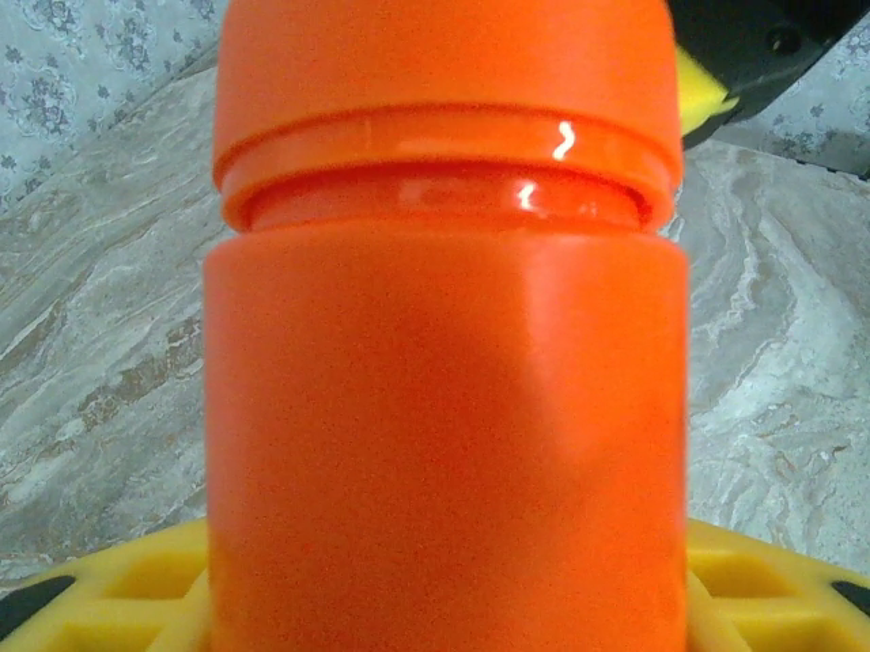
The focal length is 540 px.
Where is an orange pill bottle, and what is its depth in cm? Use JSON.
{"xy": [449, 435], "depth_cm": 4.6}
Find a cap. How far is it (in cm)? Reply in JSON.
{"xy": [449, 82], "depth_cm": 4.6}
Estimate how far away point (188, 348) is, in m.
0.38
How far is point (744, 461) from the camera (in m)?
0.34
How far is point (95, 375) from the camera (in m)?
0.36
